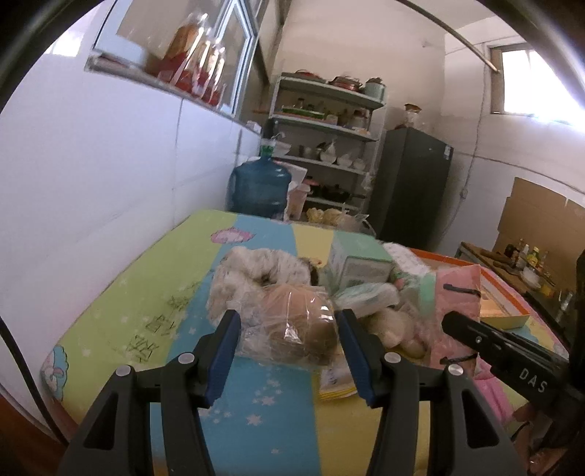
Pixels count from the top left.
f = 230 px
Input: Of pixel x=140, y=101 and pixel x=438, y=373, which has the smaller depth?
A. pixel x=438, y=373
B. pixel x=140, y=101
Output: A
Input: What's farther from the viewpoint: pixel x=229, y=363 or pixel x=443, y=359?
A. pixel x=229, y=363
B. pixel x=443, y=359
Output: B
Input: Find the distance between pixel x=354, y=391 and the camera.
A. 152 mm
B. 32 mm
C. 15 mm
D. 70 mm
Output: A
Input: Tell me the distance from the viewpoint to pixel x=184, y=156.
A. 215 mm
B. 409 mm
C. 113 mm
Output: B
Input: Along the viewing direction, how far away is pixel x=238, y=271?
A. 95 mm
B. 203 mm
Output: B
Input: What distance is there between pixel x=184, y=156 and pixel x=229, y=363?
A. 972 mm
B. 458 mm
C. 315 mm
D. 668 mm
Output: B
